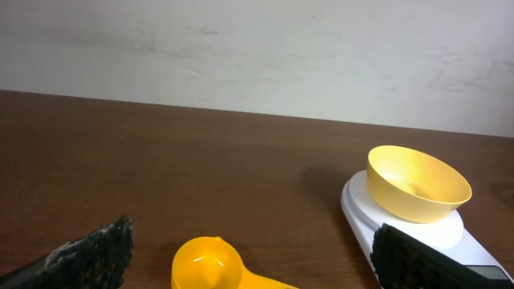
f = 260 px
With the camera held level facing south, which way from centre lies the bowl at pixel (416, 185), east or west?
west
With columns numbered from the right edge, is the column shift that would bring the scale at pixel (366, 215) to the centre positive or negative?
positive
